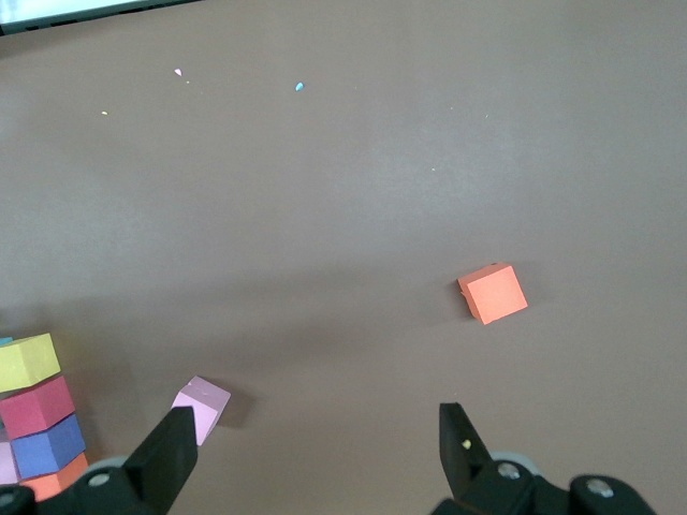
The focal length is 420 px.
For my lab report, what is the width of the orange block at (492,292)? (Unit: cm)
Roughly 6.8 cm

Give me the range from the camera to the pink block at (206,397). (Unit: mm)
Roughly 593 mm

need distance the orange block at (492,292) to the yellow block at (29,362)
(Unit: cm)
Roughly 65.4 cm

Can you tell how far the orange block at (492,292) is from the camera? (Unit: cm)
Roughly 53.5 cm

